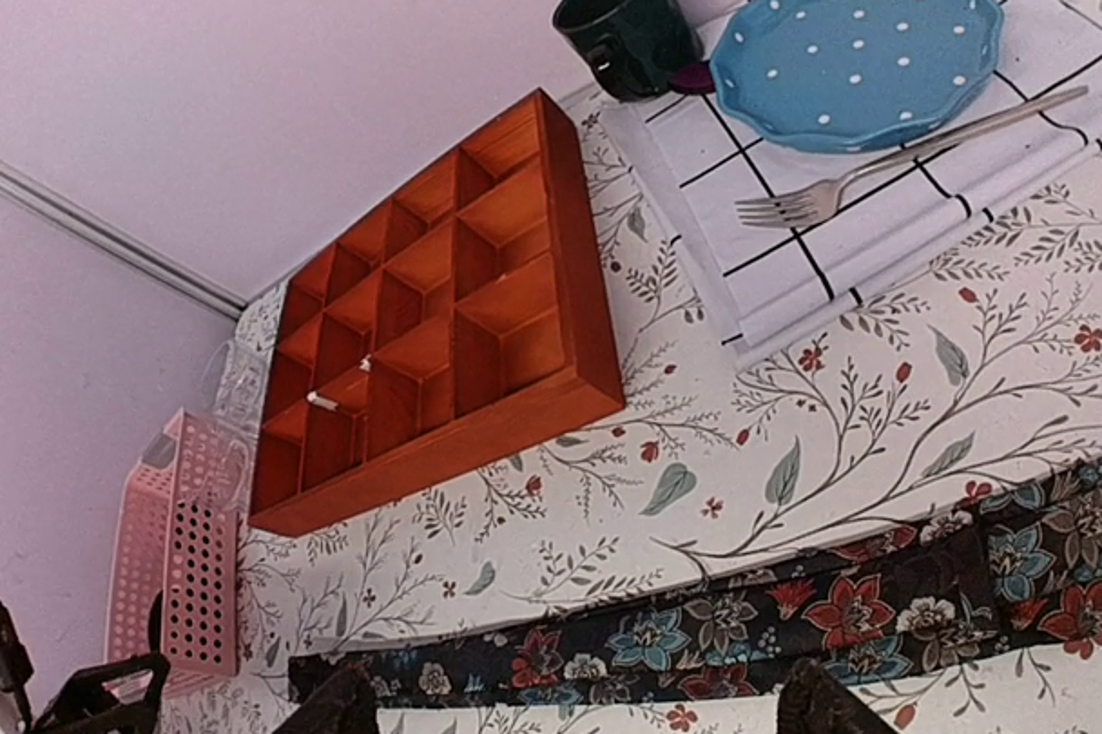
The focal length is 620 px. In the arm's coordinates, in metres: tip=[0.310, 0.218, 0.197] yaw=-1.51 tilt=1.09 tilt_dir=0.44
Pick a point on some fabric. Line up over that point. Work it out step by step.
Fabric: pixel (769, 283)
Where the gripper would land: (837, 677)
Offset right in the picture ≈ 0.004 m
Offset up in the picture ≈ 0.199 m
Picture right, in the arm's axes = (cos(yaw), sin(yaw)) = (cos(-1.51), sin(-1.51)) = (0.061, -0.998)
Picture up, in the arm's axes = (-sin(yaw), cos(yaw)) = (0.998, 0.061)
Move = offset right × picture right + offset up × picture up = 0.004 × (0.061, -0.998) + 0.199 × (0.998, 0.061) = (0.199, 0.008) m
Goal = tip + move = (0.310, 0.218) + (0.199, 0.008) = (0.509, 0.226) m
Distance to move = √(0.199² + 0.008²) = 0.199 m
Lined up before the move (within 0.02 m)? 0.199 ≥ 0.02, so no
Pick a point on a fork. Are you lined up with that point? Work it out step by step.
Fork: pixel (812, 205)
Where the gripper would land: (837, 677)
Offset right in the picture ≈ 0.041 m, ignoring height (the point only appears left of the landing spot because of the viewpoint)
Offset up in the picture ≈ 0.238 m
Picture right, in the arm's axes = (cos(yaw), sin(yaw)) = (cos(-1.51), sin(-1.51)) = (0.061, -0.998)
Picture up, in the arm's axes = (-sin(yaw), cos(yaw)) = (0.998, 0.061)
Move = offset right × picture right + offset up × picture up = 0.041 × (0.061, -0.998) + 0.238 × (0.998, 0.061) = (0.240, -0.026) m
Goal = tip + move = (0.310, 0.218) + (0.240, -0.026) = (0.550, 0.192) m
Distance to move = √(0.240² + (-0.026)²) = 0.241 m
Lined up (within 0.02 m)? 0.241 ≥ 0.02, so no
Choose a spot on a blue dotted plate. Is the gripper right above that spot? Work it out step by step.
Blue dotted plate: pixel (861, 51)
Where the gripper would land: (837, 677)
Offset right in the picture ≈ 0.113 m
Offset up in the picture ≈ 0.337 m
Picture right, in the arm's axes = (cos(yaw), sin(yaw)) = (cos(-1.51), sin(-1.51)) = (0.061, -0.998)
Picture up, in the arm's axes = (-sin(yaw), cos(yaw)) = (0.998, 0.061)
Move = offset right × picture right + offset up × picture up = 0.113 × (0.061, -0.998) + 0.337 × (0.998, 0.061) = (0.343, -0.092) m
Goal = tip + move = (0.310, 0.218) + (0.343, -0.092) = (0.653, 0.126) m
Distance to move = √(0.343² + (-0.092)²) = 0.355 m
Lined up (within 0.02 m)? 0.355 ≥ 0.02, so no
